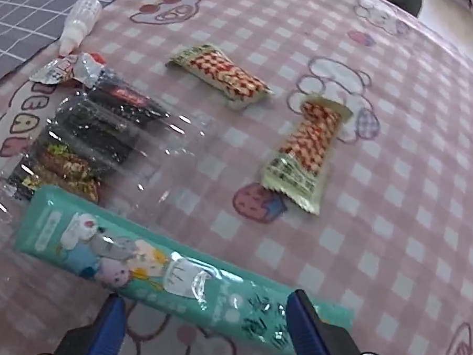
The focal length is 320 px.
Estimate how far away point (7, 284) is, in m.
0.140
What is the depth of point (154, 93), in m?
0.191
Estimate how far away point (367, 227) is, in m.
0.158
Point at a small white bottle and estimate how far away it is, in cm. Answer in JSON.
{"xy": [83, 18], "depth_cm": 20.3}
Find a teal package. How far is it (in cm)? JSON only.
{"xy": [62, 229], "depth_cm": 11.4}
